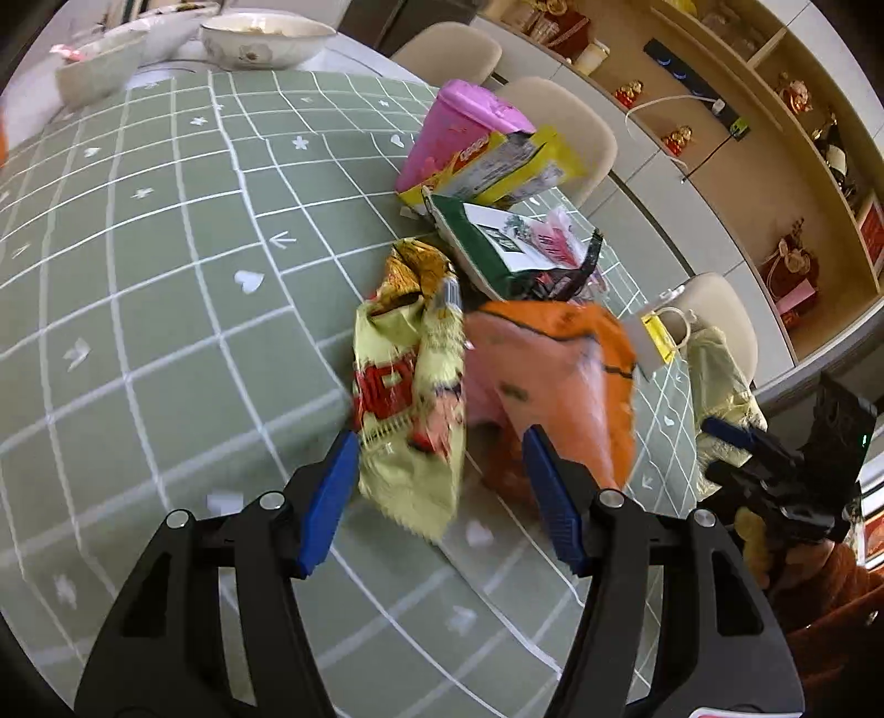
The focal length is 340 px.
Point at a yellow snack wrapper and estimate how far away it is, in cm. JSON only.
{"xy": [409, 330], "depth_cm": 15.2}
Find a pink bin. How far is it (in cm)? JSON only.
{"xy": [464, 110], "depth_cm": 17.2}
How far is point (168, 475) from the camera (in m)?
0.094
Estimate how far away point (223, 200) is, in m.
0.159
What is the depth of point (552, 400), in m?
0.139
